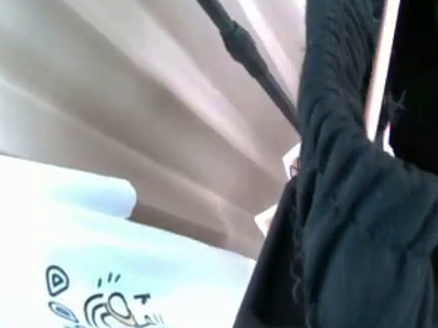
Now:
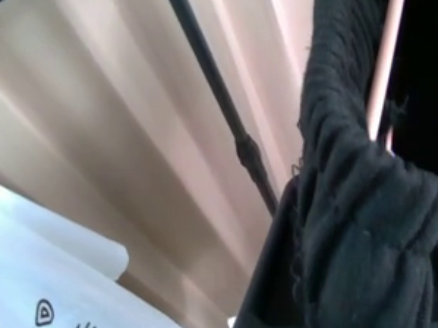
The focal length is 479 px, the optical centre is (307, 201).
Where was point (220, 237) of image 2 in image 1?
[228, 141]
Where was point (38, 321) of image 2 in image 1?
[52, 290]
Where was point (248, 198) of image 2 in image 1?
[247, 90]
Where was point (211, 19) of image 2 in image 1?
out of view
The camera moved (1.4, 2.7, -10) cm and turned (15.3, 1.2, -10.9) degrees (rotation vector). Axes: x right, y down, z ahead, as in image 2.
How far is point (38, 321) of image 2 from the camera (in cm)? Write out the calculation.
Same point in image 1: (52, 290)
Lens distortion: small
Corrected for the turn = (52, 290) rotated by (-15.3, -1.2, 10.9) degrees = (-8, 376)
Shift in y = 376 - 321 = 55 px
Pixels from centre = 376 - 201 = 175 px
Depth = (focal length × move down - pixels from centre × move ahead) / shift = (479 × 2.7 - 175 × (-10)) / 55 = (1293.3 - (-1750)) / 55 = 3043.3 / 55 = 55.3 cm
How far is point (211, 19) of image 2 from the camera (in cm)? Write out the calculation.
Same point in image 1: out of view, so can't triangulate
Depth ≈ 82.1 cm
